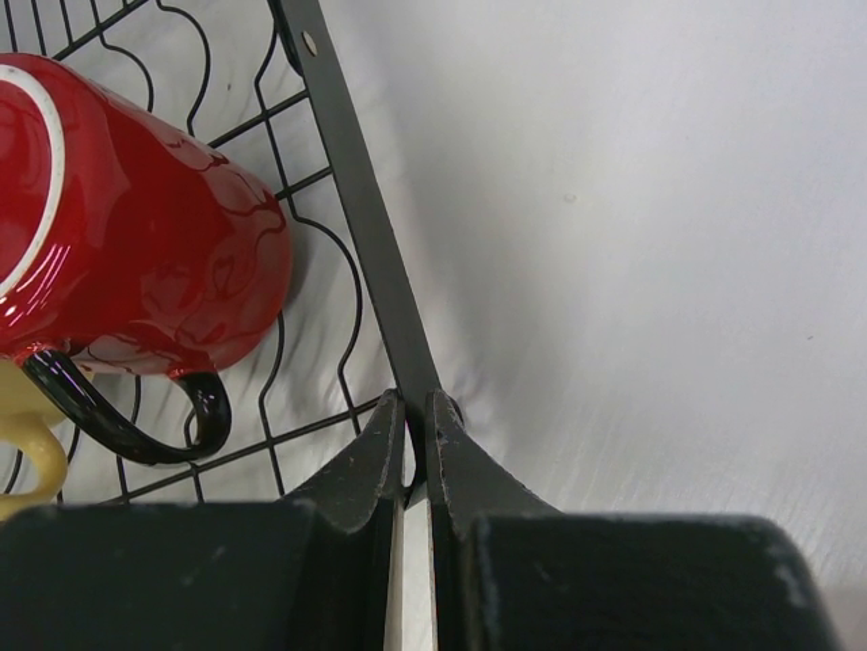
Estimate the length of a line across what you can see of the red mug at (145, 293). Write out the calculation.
Actual size ≈ 9.5 cm
Opposite edges: (145, 111), (145, 463)
Apparent size = 463 − 111 = 352 px
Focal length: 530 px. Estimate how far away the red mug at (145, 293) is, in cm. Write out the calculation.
Depth = focal length × actual size ÷ apparent size = 530 × 9.5 ÷ 352 = 14.3 cm
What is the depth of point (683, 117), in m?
0.19
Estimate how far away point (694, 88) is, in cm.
19.0
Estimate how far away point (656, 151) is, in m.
0.19
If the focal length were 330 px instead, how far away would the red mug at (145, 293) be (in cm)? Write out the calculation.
Depth = focal length × actual size ÷ apparent size = 330 × 9.5 ÷ 352 = 8.9 cm
